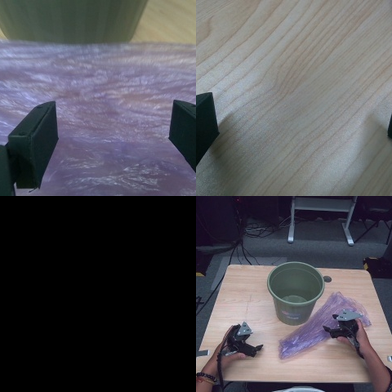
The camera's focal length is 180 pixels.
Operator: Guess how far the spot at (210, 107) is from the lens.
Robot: 3.2 inches.
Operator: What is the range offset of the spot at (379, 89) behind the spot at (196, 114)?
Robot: 1.6 inches.
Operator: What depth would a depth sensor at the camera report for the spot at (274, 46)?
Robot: 4.8 inches.
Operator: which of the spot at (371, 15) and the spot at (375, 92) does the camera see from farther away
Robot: The spot at (371, 15).
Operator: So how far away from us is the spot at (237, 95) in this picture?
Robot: 4.2 inches.
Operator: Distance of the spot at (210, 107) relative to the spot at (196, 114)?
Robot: 0.4 inches.
